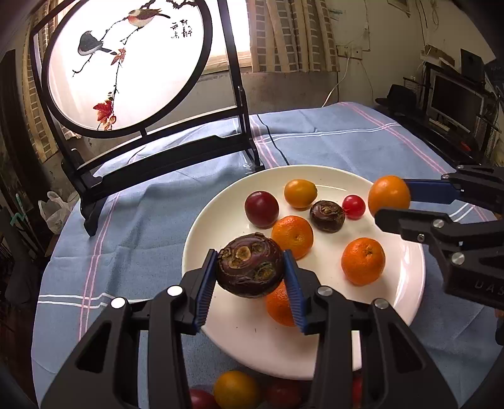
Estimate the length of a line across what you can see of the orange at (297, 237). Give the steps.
True size ≈ 4.3 cm
Edges: (276, 222), (311, 247)
Size in pixels = √((311 − 276)² + (247 − 222)²) = 43 px
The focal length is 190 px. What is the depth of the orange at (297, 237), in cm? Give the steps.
Depth = focal length × true size / size in pixels = 190 × 4.3 / 43 = 19.0 cm
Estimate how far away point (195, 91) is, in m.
0.821
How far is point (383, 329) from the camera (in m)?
0.048
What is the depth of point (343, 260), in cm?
16.2
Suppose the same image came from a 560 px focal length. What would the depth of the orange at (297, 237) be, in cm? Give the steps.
Depth = focal length × true size / size in pixels = 560 × 4.3 / 43 = 56.0 cm
